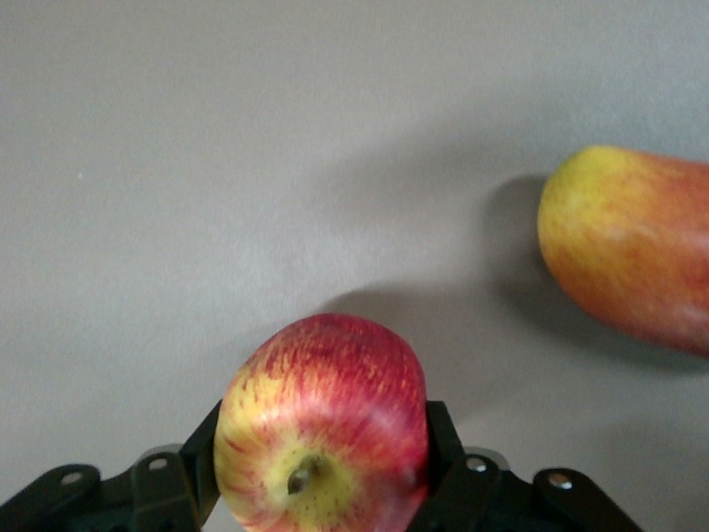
apple in view = True.
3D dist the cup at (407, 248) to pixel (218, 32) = Not in frame.
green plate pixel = Green plate not found.
depth of pixel (2, 303) = 21.1 cm.
